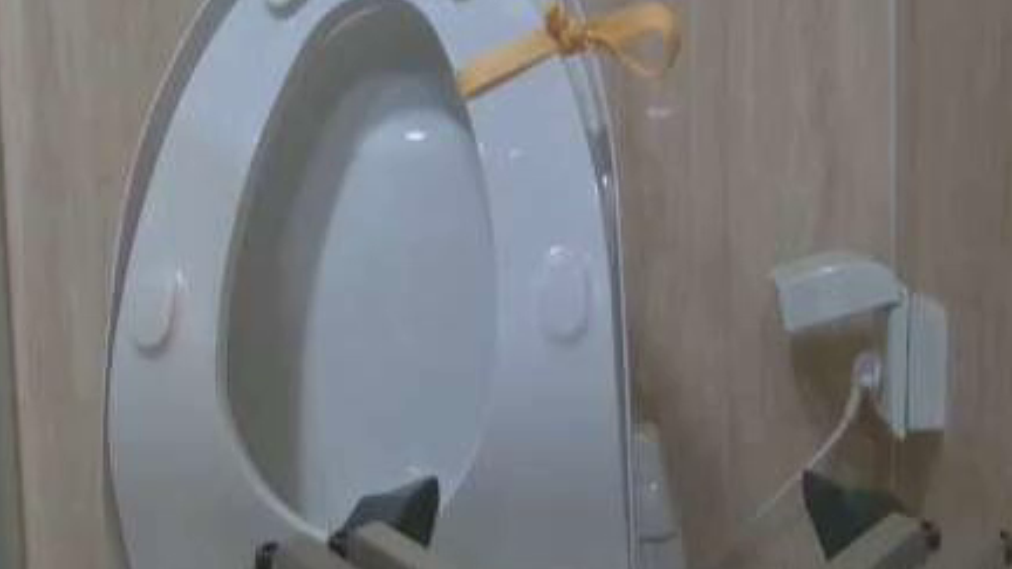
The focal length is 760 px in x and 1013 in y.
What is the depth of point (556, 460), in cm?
50.4
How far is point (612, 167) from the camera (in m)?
0.531
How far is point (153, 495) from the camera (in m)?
0.532
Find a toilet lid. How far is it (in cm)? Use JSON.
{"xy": [366, 265], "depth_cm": 60.9}
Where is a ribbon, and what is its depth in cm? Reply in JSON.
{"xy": [617, 31], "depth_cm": 53.9}
